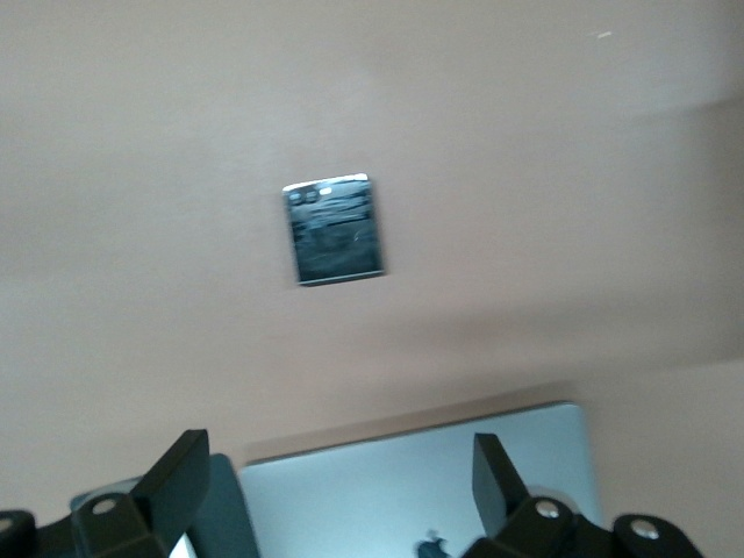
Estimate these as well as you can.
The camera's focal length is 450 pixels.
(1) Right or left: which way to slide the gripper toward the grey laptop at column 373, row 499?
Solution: Should be right.
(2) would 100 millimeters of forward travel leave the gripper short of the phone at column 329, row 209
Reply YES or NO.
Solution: YES
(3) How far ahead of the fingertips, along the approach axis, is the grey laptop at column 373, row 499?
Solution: 8.4 inches more.
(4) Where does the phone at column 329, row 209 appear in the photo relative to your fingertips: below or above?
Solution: The phone at column 329, row 209 appears above the fingertips in the photo.
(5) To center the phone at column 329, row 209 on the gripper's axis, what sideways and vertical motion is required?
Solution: The gripper should go 1.0 inches left and 3.7 inches up.
